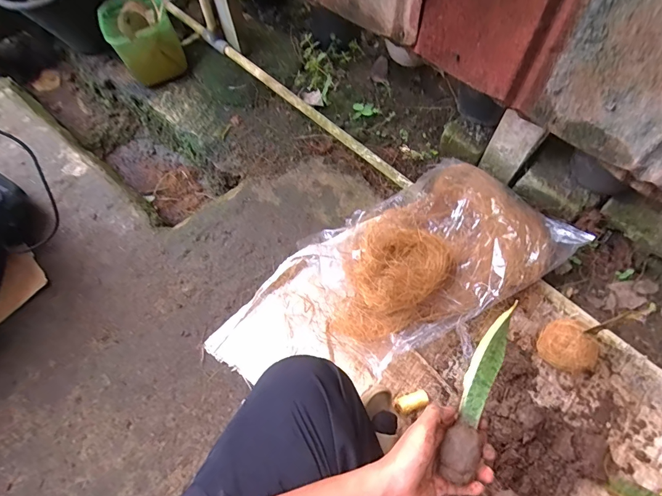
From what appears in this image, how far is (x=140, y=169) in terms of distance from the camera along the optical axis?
3.642ft

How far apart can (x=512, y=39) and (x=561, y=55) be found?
71 millimetres

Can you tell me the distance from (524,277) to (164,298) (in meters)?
0.680

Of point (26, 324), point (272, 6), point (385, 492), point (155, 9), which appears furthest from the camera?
point (272, 6)

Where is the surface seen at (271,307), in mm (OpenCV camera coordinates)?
(-115, 115, 741)

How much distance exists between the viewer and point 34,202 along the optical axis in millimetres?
817

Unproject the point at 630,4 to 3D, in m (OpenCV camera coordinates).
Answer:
(0.334, -0.273, 0.428)

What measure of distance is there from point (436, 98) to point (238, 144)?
0.526 meters

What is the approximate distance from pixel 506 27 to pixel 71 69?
1322 millimetres

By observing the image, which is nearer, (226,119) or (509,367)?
(509,367)

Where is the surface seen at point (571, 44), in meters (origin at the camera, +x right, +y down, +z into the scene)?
(0.307, -0.260, 0.489)

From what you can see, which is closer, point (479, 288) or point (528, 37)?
point (528, 37)

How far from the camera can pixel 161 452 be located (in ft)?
2.109

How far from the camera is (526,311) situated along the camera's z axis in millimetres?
719

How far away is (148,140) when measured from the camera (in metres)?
1.190

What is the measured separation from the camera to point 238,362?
69.7 cm

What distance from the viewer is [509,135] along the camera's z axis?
733 millimetres

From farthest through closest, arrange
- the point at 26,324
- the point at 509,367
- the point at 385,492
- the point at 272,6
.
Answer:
1. the point at 272,6
2. the point at 26,324
3. the point at 509,367
4. the point at 385,492

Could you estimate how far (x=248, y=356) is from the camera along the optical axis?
2.300 feet

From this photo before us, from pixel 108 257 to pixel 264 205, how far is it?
341 mm

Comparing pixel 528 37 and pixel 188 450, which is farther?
pixel 188 450

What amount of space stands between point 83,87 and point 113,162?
0.296 m

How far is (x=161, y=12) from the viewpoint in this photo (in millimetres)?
1001
